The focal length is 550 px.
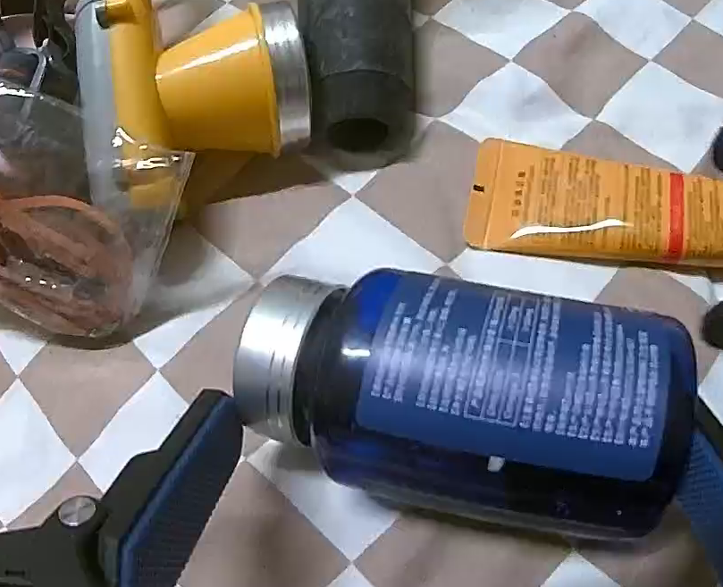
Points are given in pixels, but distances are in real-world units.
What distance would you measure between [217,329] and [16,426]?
0.079m

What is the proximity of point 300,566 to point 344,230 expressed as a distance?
94mm

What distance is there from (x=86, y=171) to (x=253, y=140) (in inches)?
1.94

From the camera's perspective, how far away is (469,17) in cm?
18.4

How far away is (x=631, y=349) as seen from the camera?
9.0 centimetres

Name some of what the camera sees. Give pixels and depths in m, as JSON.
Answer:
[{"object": "soft checked bedcover", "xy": [626, 9], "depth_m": 0.178}, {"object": "blue bottle", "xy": [500, 393], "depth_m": 0.091}]

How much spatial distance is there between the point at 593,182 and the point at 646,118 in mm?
42

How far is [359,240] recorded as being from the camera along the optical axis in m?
0.157

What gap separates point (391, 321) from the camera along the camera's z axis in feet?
0.328

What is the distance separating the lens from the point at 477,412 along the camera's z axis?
0.299 feet

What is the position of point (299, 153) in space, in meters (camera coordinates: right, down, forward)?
(-0.021, -0.045, 0.173)

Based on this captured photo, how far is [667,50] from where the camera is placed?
0.168 m

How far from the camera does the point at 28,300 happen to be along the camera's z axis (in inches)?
5.53

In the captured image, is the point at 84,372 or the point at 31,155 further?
the point at 84,372

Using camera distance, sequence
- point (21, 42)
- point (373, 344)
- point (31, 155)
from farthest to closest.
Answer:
1. point (21, 42)
2. point (31, 155)
3. point (373, 344)

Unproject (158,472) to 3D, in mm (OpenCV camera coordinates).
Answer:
(-36, 31, 88)

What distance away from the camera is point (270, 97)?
143mm

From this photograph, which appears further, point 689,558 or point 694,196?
point 694,196
